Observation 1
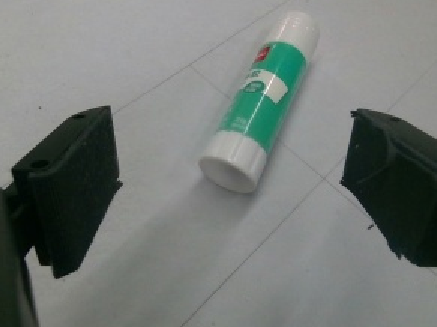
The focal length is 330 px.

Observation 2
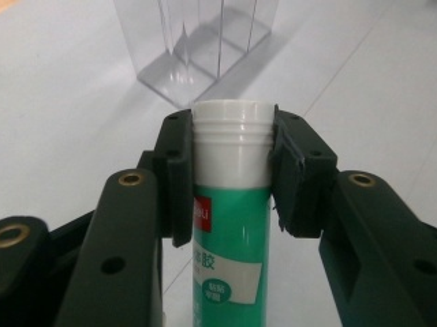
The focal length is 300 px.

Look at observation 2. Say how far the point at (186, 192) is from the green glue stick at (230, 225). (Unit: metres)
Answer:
Roughly 0.025 m.
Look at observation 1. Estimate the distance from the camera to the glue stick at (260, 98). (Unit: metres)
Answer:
Roughly 0.137 m.
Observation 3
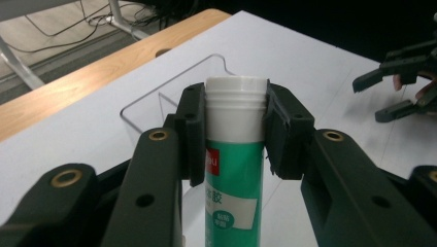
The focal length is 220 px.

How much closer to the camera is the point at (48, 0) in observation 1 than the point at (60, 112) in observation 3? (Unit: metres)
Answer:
0.119 m.
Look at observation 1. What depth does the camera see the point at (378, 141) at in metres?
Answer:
Roughly 0.089 m.
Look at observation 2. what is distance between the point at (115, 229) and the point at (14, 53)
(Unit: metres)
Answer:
Roughly 0.286 m.
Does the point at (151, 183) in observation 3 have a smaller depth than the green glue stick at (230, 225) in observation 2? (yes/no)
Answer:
Yes.
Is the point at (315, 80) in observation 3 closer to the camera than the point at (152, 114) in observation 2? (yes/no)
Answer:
No.
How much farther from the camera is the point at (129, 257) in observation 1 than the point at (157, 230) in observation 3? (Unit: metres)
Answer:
0.081 m.
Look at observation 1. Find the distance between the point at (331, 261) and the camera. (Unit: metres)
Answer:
Roughly 0.132 m.
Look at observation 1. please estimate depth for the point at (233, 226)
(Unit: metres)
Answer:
Roughly 0.136 m.
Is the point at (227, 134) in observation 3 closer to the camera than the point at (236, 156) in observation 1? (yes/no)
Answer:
Yes.
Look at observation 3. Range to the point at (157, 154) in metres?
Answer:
Roughly 0.068 m.
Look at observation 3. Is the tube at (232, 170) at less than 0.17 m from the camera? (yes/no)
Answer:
Yes.
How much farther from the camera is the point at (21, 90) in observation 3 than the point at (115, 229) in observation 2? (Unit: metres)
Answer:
1.132 m.
